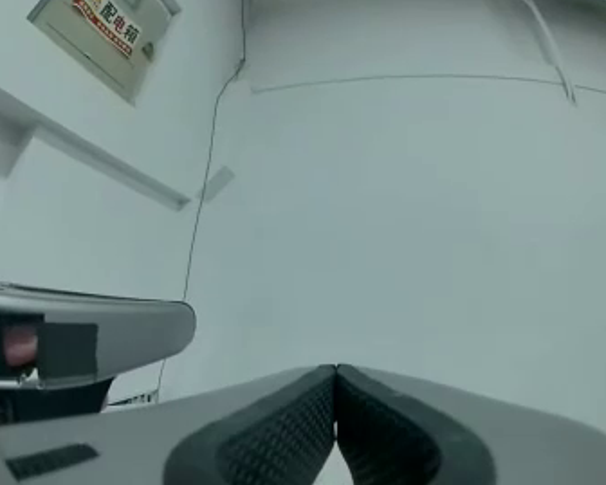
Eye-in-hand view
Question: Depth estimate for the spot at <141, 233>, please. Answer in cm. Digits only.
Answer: 91.2

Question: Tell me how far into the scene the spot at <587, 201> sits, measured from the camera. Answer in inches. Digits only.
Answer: 28.5

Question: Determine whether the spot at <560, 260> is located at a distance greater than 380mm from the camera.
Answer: yes

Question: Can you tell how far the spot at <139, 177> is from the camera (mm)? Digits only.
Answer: 870

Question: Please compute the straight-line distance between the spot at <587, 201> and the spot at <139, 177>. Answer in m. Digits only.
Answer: 1.663

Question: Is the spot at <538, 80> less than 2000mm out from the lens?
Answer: yes

